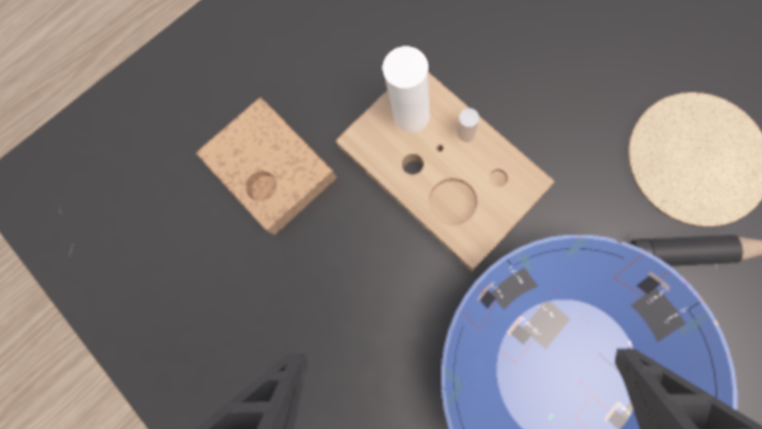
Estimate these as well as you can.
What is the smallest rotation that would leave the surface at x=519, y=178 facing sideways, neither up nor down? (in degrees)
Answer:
90
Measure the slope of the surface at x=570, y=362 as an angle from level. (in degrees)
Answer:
0
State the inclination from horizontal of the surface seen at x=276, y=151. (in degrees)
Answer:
0
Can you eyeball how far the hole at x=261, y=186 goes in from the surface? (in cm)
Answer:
1.2
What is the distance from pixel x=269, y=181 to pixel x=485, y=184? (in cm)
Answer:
13.9
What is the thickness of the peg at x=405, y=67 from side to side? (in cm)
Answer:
2.3
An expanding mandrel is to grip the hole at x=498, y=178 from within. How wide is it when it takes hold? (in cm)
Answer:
1.2
